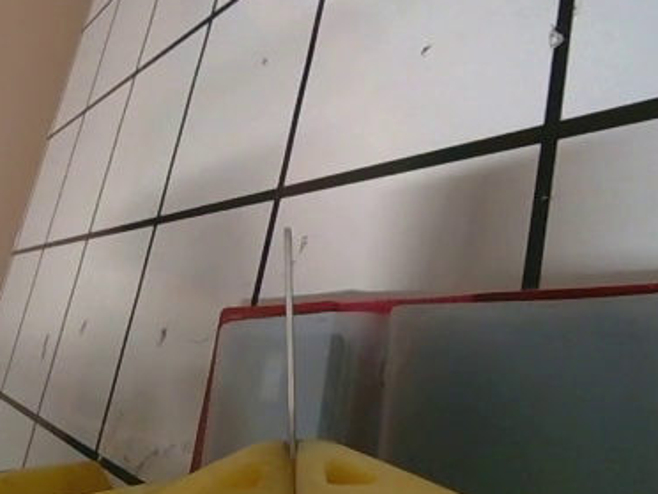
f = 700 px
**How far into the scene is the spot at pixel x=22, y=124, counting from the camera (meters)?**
0.617m

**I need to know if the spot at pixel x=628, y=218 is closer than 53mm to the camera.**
no

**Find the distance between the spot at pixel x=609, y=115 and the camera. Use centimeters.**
12.8cm

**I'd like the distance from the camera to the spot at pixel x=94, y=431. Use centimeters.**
28.7cm

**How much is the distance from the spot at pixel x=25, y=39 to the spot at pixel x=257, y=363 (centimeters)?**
56.9cm

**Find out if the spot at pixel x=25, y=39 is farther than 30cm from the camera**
yes

